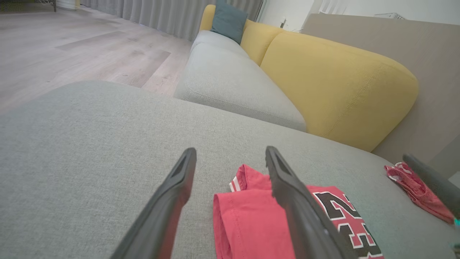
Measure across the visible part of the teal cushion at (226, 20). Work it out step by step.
Actual size ≈ 43.1 cm
Edges: (214, 17), (244, 25)
Apparent size = √((244 − 214)² + (25 − 17)²) = 31 px
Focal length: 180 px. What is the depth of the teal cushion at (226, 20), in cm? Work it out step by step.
Distance from the camera = focal length × actual size / apparent size = 180 × 43.1 / 31 = 250.3 cm
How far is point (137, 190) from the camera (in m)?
0.208
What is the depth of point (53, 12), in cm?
198.8
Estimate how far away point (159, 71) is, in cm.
155.5
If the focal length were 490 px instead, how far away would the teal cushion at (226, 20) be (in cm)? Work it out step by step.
Distance from the camera = focal length × actual size / apparent size = 490 × 43.1 / 31 = 681.3 cm
